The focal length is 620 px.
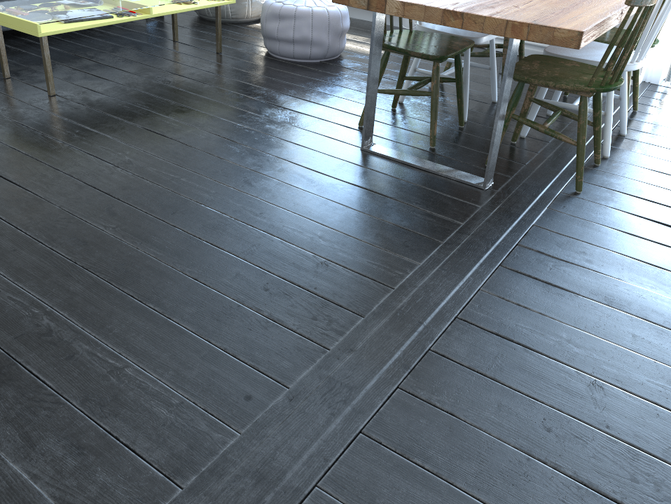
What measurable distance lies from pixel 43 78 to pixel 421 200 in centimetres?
233

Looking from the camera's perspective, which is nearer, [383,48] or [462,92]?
[383,48]

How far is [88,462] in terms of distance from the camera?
135 centimetres

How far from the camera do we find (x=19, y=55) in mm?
3733

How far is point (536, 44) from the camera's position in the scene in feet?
14.3

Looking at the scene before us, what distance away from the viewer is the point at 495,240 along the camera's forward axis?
7.24 ft

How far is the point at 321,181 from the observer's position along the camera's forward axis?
8.28 ft

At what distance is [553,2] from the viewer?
2453 mm

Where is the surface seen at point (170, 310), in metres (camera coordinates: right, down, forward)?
(-0.47, 0.16, 1.78)

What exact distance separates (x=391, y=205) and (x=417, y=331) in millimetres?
741

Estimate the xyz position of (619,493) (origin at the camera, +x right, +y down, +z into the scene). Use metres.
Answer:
(0.60, 0.51, 1.37)

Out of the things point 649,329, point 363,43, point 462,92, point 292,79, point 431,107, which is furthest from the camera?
point 363,43

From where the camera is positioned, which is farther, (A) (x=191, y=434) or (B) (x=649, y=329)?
(B) (x=649, y=329)

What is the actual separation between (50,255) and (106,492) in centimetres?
93

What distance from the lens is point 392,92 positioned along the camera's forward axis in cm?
291

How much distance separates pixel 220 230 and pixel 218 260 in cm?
19

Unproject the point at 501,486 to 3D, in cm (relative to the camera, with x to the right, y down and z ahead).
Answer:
(35, 49, 137)

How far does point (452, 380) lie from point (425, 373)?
0.23 feet

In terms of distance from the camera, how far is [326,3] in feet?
12.9

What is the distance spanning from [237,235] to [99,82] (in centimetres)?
184

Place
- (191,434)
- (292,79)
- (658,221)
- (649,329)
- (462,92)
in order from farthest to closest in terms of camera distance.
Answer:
(292,79) → (462,92) → (658,221) → (649,329) → (191,434)

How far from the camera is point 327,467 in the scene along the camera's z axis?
138cm
